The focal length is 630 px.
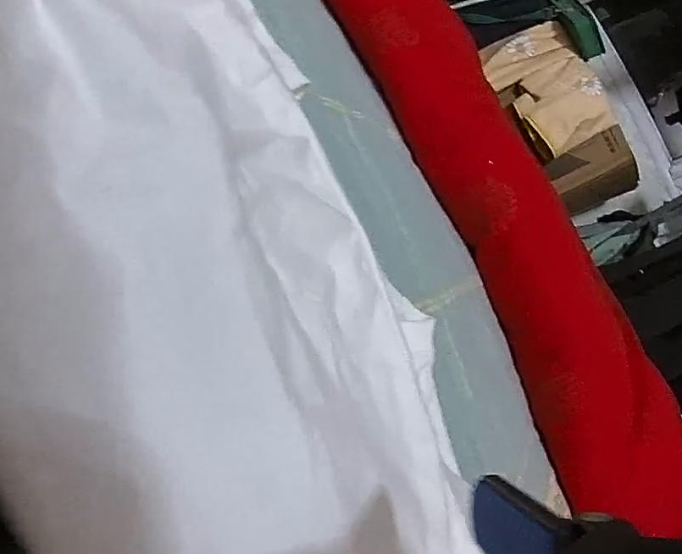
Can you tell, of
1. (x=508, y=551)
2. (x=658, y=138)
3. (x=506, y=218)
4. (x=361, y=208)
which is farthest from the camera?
(x=658, y=138)

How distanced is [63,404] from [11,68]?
0.271 ft

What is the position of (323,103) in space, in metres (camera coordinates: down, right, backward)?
(-0.113, -0.011, -0.401)

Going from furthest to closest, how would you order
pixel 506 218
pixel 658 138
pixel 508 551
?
pixel 658 138, pixel 506 218, pixel 508 551

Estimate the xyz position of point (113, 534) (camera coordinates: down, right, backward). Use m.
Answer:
(0.046, -0.041, -0.103)

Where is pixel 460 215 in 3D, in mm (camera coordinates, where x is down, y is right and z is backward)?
(-58, 111, -584)

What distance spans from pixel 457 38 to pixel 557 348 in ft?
1.105

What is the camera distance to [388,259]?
1.205 ft

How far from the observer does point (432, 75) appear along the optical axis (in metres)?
0.577

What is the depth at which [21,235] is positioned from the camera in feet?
0.372

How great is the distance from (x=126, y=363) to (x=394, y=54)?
20.31 inches

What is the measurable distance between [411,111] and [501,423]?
0.973 feet

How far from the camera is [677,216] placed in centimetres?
164.6

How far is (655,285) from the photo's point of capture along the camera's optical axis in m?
1.215

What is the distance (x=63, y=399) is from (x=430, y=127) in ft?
1.684

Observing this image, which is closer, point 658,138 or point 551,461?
point 551,461

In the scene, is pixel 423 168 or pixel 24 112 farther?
pixel 423 168

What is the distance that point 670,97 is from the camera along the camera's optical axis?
2058 mm

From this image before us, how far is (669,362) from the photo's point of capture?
165.2 cm

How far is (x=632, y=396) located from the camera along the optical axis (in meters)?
0.608

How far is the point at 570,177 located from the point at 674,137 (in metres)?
0.777

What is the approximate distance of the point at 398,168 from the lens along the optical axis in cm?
50.3

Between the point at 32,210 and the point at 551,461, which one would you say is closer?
the point at 32,210
